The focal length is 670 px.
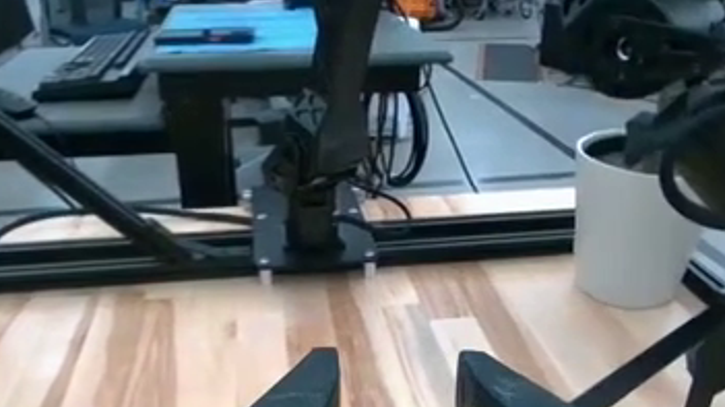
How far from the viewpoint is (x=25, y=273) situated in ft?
2.145

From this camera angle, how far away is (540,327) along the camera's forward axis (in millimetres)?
602

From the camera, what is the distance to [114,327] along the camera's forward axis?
59.4cm

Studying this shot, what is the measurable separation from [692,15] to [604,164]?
22.9 centimetres

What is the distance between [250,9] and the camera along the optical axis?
1.382 metres

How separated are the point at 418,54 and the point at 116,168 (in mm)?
499

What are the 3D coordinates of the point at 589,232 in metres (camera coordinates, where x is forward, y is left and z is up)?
(0.633, -0.211, -0.028)

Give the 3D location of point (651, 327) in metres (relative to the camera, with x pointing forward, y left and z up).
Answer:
(0.603, -0.260, -0.113)

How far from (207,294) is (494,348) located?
0.916ft

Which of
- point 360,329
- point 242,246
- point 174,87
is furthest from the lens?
point 174,87

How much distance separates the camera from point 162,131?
101.4cm

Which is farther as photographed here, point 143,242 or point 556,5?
point 143,242

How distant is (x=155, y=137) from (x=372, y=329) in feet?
1.865

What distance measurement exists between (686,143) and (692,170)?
1.5 cm

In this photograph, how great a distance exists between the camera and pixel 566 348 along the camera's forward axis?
575 mm

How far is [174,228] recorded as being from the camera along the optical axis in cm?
77.1

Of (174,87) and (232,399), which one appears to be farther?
(174,87)

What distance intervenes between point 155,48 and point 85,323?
57.0 cm

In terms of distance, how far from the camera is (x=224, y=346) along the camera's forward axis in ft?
1.876

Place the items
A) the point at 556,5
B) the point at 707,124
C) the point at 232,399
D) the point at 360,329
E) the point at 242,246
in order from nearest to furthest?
the point at 707,124 → the point at 556,5 → the point at 232,399 → the point at 360,329 → the point at 242,246

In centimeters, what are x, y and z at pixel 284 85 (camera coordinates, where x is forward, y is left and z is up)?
(101.0, 11.8, 17.2)

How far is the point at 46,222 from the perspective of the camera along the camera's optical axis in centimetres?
78.2
